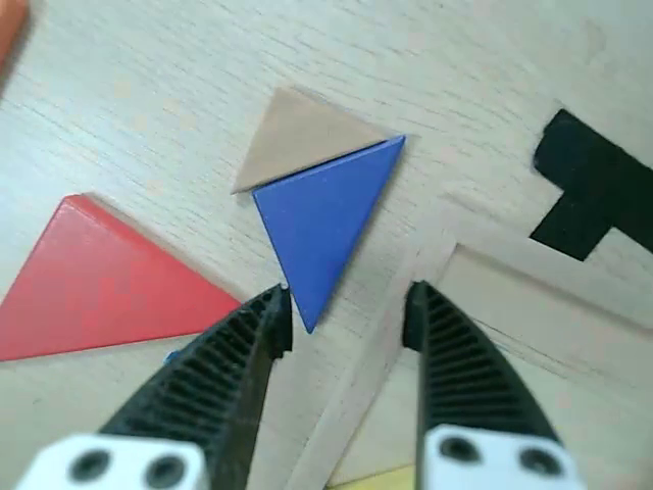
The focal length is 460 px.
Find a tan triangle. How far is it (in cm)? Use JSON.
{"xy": [300, 134], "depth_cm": 14.0}
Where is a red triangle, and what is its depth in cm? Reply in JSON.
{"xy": [101, 277], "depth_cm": 15.0}
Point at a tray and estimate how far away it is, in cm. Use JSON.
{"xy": [380, 343], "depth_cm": 15.0}
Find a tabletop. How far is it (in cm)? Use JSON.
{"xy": [153, 93], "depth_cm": 14.3}
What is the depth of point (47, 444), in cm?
16.9
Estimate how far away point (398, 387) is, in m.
0.157
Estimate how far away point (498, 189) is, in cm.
14.2
